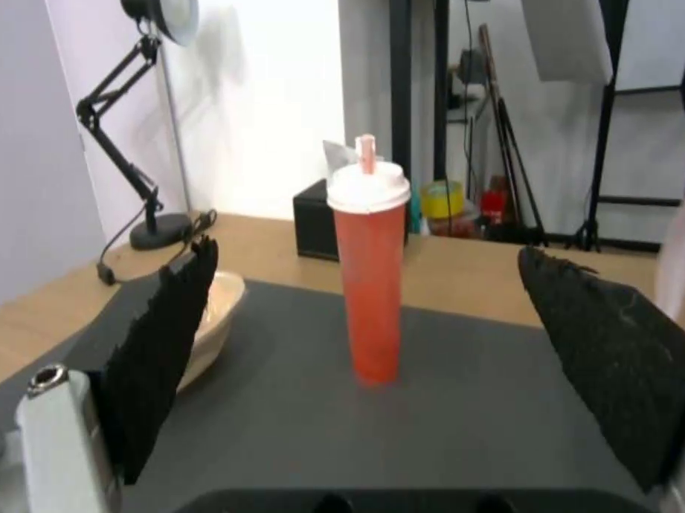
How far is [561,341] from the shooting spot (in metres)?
0.103

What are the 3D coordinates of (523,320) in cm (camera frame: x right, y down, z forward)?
(25.7, 6.8, 51.3)

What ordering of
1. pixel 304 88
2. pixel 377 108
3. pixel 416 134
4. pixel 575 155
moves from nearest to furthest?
pixel 304 88 → pixel 377 108 → pixel 416 134 → pixel 575 155

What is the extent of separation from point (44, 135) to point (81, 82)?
162 millimetres

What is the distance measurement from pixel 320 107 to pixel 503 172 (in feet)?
7.571

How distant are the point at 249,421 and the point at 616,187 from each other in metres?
2.771

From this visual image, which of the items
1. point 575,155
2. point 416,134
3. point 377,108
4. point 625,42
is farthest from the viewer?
point 575,155

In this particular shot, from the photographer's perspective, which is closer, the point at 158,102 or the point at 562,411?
the point at 562,411

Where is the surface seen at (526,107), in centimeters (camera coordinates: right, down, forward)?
(132.3, -80.2, 258.9)

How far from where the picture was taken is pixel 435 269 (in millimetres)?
653

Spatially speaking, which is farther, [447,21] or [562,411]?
[447,21]

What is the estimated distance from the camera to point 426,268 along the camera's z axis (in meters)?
0.661

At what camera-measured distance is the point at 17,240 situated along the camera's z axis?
1018mm

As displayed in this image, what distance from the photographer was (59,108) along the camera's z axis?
1.100m

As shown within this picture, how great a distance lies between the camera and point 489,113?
263.3cm

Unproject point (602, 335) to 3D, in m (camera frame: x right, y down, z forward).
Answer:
(0.063, 0.014, 0.088)

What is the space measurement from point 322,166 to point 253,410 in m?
0.527

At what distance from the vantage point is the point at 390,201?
0.350 m

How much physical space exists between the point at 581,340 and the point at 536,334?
17.24 inches

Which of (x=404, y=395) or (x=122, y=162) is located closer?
(x=404, y=395)

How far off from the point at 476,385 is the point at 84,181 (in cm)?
130.0

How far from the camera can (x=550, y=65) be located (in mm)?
1694

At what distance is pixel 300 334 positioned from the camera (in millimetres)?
526
